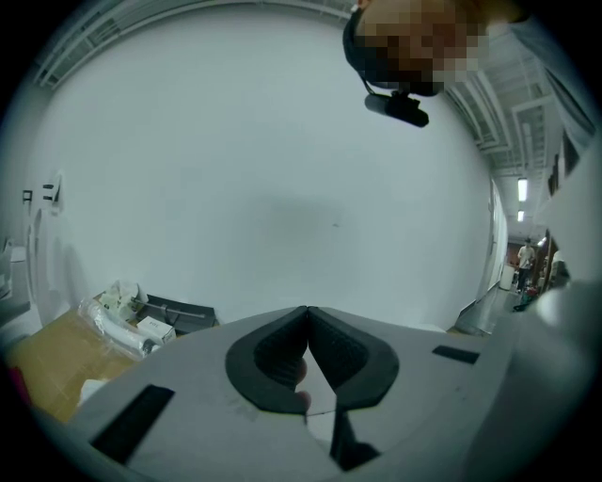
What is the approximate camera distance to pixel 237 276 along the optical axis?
0.430 meters

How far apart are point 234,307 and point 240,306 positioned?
21 mm

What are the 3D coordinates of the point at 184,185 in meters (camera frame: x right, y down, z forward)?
(-0.371, -0.173, 0.359)

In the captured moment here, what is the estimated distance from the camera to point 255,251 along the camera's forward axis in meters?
0.436

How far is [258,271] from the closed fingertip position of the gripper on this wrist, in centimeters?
36.9

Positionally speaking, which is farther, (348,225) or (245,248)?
(348,225)

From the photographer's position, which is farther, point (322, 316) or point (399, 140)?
point (399, 140)

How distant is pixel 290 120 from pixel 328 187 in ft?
0.917

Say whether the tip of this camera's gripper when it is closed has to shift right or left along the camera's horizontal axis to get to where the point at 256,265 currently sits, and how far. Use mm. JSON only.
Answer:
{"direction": "left", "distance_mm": 155}

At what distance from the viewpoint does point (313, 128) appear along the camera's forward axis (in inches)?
17.09

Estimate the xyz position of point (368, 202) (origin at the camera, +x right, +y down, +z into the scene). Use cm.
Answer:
(25.8, -14.6, 51.3)

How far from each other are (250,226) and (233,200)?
0.098m

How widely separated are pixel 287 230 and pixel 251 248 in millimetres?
127

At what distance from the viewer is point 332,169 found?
466 mm

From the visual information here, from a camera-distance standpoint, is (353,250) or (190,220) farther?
(353,250)

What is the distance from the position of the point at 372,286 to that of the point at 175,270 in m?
0.752

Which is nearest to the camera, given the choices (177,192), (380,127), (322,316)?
(322,316)

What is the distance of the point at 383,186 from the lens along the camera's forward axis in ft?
1.720

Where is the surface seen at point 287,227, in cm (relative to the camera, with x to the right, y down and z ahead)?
(-4.7, -4.1, 45.1)

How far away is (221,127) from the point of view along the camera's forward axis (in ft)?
1.187

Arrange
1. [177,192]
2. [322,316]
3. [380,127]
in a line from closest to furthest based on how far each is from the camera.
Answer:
[322,316], [177,192], [380,127]

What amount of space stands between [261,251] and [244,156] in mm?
310

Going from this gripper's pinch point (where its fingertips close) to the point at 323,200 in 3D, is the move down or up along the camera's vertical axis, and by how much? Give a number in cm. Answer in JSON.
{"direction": "up", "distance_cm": 19.1}

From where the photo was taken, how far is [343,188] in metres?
0.483

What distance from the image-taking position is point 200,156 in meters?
0.360

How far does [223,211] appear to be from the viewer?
0.400m

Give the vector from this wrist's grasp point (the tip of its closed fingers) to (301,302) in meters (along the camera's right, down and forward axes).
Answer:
(-0.010, 0.174, 0.380)
